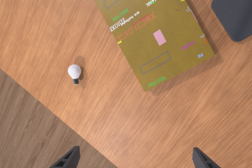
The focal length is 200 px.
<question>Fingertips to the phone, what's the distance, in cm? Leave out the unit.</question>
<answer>27.8</answer>
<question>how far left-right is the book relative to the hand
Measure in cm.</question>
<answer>right: 2.8</answer>
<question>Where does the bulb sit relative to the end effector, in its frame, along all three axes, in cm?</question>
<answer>left: 12.3, then up: 0.2, then forward: 26.5</answer>
